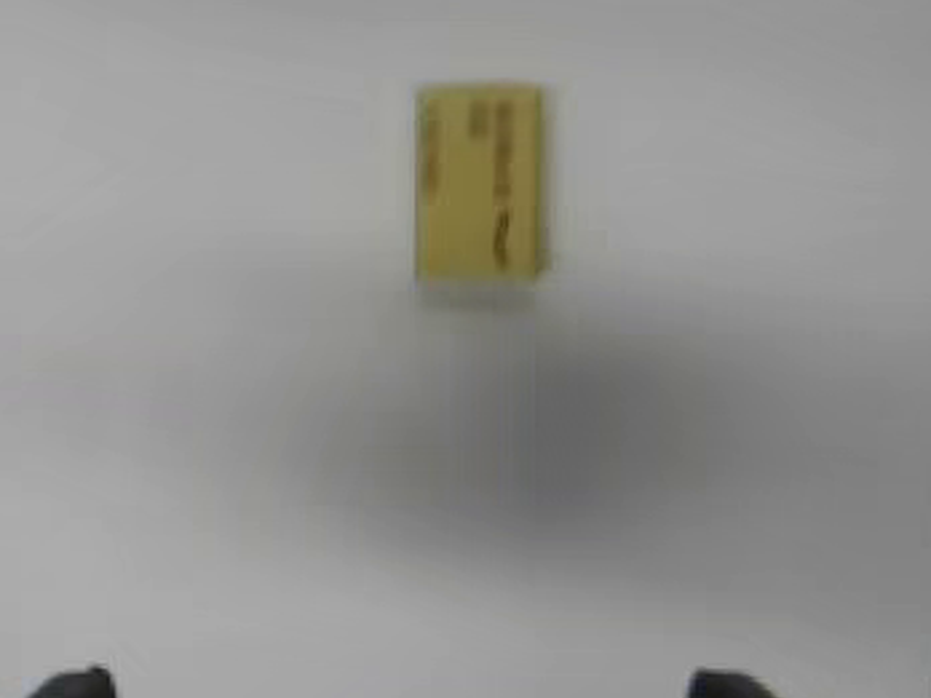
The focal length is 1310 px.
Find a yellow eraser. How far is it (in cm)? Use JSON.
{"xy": [480, 129], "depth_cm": 21.8}
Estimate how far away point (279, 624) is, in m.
0.24
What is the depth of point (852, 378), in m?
0.23
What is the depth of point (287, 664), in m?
0.24
